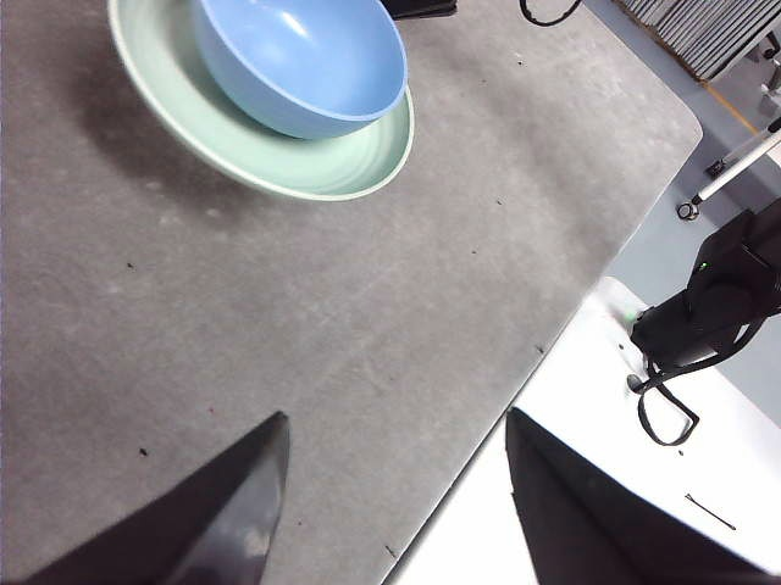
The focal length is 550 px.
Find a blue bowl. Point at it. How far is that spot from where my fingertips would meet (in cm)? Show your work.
Where the fingertips would meet: at (404, 426), depth ≈ 12.3 cm
Blue bowl: at (315, 67), depth ≈ 44.1 cm
Forward = object depth - fingertip depth = 44.1 - 12.3 = 31.8 cm
Right of the fingertips ≈ -6.8 cm
Down from the fingertips ≈ -20.9 cm
Total distance = √(forward² + right² + down²) = √(31.8² + (-6.8)² + (-20.9)²) = 38.7 cm
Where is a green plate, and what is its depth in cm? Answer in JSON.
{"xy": [345, 167], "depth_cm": 42.7}
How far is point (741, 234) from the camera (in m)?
0.429
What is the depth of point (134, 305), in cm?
34.6
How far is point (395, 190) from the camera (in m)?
0.501
